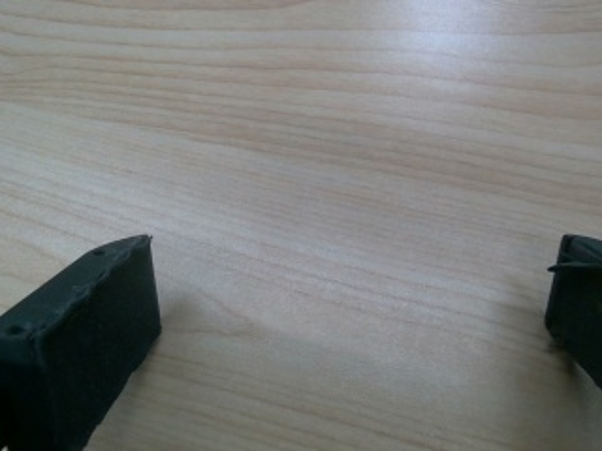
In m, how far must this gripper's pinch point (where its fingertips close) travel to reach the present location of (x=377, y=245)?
0.009

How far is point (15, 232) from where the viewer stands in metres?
0.113

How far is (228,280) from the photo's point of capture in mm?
104

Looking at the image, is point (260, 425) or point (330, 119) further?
point (330, 119)

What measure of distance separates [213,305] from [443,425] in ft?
0.193

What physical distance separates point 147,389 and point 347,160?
0.078 m

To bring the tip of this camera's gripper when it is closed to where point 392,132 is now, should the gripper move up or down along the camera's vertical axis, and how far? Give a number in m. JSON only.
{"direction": "up", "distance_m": 0.035}

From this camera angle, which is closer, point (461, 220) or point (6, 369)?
point (6, 369)

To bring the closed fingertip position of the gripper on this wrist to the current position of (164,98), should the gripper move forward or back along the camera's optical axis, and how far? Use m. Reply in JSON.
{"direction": "forward", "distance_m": 0.021}

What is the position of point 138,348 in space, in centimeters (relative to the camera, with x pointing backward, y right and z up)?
(-7.9, -3.1, -2.3)

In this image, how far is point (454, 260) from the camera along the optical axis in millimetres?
104

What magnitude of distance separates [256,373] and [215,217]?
0.140ft

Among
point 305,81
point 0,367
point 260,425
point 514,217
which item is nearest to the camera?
point 0,367

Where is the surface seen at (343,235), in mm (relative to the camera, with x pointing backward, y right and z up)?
(-108, 11, -3)

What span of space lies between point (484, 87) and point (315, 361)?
10.2cm

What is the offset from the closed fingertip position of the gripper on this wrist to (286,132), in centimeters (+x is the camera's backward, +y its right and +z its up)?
(-1.3, -1.8, 3.5)

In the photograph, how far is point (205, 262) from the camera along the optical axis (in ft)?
0.350

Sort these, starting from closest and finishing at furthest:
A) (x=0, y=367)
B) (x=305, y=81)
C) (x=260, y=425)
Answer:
(x=0, y=367) → (x=260, y=425) → (x=305, y=81)

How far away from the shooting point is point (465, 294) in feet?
0.327

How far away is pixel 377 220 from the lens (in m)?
0.110

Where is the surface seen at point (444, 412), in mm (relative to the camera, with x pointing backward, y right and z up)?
(-88, 32, -41)

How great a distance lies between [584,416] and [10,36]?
20.8cm

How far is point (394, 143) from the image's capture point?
12.2 centimetres

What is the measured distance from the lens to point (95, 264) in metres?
0.072

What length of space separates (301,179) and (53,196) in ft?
0.231

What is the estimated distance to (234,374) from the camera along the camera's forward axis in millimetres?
93
